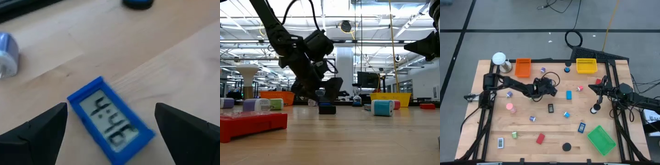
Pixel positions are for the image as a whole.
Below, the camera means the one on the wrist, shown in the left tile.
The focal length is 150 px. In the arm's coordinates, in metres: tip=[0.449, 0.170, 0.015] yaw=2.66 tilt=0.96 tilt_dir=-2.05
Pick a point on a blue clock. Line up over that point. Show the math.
Blue clock: at (111, 118)
Going straight down, the gripper lands at: (110, 111)
Offset right in the picture ~ 0.001 m
Offset up in the picture ~ -0.005 m
Picture right, in the arm's axes = (cos(yaw), sin(yaw)) = (cos(2.66), sin(2.66)) = (-0.886, 0.463)
Picture up, in the arm's axes = (-sin(yaw), cos(yaw)) = (-0.463, -0.886)
Move = offset right * picture right + offset up * picture up = 0.001 * (-0.886, 0.463) + (-0.005) * (-0.463, -0.886) = (0.001, 0.005) m
New position = tip + move = (0.449, 0.170) + (0.001, 0.005) = (0.450, 0.175) m
Distance to move = sqrt(0.001**2 + 0.005**2) = 0.005 m
Lined up to begin with (within 0.02 m)? 0.005 < 0.02, so yes
